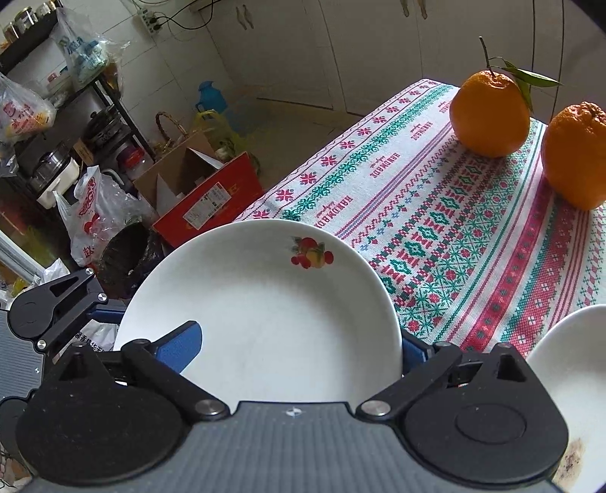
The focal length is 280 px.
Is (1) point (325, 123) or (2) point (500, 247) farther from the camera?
(1) point (325, 123)

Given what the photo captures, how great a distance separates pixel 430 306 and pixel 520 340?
66 mm

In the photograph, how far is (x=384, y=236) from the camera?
0.624ft

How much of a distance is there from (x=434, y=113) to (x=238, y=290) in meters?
0.274

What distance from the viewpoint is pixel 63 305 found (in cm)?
15.4

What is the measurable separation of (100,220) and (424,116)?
1.047 meters

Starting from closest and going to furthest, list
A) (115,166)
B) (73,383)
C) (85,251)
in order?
(73,383) < (85,251) < (115,166)

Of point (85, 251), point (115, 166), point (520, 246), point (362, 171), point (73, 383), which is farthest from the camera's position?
point (115, 166)

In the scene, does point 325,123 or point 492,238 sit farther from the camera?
point 325,123

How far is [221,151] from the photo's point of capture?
1053 mm

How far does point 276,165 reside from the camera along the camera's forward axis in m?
1.214

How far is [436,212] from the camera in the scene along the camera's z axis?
188 mm

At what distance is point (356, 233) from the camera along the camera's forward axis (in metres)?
0.197

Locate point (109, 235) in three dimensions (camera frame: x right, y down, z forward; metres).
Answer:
(-0.655, -0.088, 0.851)

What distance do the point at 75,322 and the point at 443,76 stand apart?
1026mm

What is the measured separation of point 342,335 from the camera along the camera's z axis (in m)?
0.139

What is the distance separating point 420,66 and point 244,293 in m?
0.946

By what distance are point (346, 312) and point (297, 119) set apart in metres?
1.461

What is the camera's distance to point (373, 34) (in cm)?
70.0

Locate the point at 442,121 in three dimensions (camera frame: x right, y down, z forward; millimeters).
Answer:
(158, -146, 242)

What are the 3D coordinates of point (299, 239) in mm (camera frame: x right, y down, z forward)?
(4, -12, 159)

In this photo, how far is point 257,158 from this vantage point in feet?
4.217

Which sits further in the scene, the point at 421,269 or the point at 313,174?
the point at 313,174
